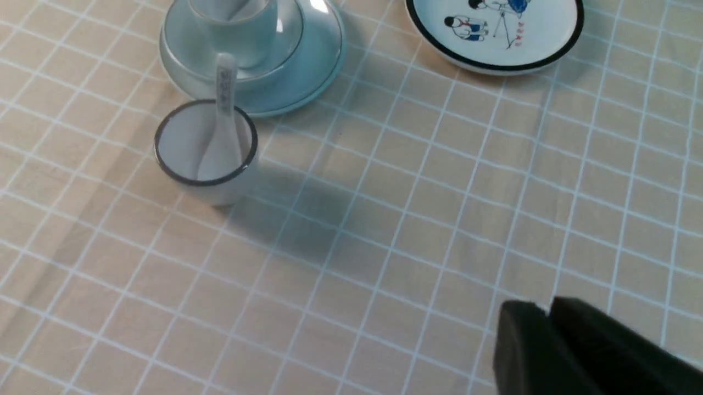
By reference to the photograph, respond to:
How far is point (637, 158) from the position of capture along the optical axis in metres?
0.487

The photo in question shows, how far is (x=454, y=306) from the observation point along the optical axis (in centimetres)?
42.0

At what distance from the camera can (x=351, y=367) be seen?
39.6cm

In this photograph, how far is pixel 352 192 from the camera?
454 millimetres

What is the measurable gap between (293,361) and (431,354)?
0.111 m

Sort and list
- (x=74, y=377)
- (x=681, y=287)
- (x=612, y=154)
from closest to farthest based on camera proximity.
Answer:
(x=74, y=377) < (x=681, y=287) < (x=612, y=154)

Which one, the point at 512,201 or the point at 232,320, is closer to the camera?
the point at 232,320

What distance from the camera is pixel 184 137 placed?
402 millimetres

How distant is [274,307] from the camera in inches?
16.15

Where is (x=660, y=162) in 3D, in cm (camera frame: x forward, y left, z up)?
(48.7, -29.1, 4.3)

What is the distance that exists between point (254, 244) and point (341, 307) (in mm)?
93

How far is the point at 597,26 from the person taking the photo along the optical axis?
0.548 meters

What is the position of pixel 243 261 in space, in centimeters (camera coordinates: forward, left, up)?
(42.3, 10.0, -4.7)

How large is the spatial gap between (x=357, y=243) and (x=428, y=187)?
86 mm

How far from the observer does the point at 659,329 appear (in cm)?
42.3

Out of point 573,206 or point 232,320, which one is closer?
point 232,320

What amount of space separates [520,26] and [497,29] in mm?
27

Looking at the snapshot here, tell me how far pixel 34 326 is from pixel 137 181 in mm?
140

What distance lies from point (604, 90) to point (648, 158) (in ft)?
0.272

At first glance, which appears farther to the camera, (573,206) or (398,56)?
(398,56)

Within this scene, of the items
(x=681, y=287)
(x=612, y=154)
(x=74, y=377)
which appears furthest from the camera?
(x=612, y=154)

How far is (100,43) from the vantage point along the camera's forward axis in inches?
19.60

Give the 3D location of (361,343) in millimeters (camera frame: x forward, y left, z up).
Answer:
(404, 0, -111)
